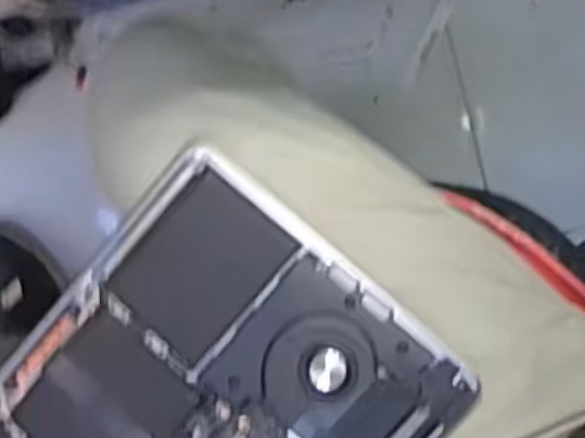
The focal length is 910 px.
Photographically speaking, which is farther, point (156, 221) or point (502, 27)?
point (502, 27)

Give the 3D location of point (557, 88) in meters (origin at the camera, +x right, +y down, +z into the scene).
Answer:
(0.314, -0.153, 1.135)

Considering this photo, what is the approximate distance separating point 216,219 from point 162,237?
34 mm

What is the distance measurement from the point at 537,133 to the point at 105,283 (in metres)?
0.763

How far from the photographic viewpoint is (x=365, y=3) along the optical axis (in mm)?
1119

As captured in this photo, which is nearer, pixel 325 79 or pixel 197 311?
pixel 197 311

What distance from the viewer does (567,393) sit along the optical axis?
499 millimetres

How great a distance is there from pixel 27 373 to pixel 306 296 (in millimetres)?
170

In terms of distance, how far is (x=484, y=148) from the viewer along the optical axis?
45.31 inches

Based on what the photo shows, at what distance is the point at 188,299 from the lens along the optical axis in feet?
1.679

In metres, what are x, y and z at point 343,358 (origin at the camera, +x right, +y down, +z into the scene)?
(0.028, 0.076, 0.492)

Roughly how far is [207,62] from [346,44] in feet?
1.935

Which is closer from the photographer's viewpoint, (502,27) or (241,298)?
(241,298)

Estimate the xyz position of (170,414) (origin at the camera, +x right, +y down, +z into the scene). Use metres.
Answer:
(-0.069, 0.110, 0.503)

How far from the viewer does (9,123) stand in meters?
1.074

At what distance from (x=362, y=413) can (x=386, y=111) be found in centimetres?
65.2

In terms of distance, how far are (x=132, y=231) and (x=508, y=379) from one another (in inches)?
8.86

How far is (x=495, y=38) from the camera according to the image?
1.122m

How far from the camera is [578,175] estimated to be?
3.785 feet

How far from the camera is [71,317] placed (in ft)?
1.708

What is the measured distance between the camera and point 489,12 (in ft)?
3.653
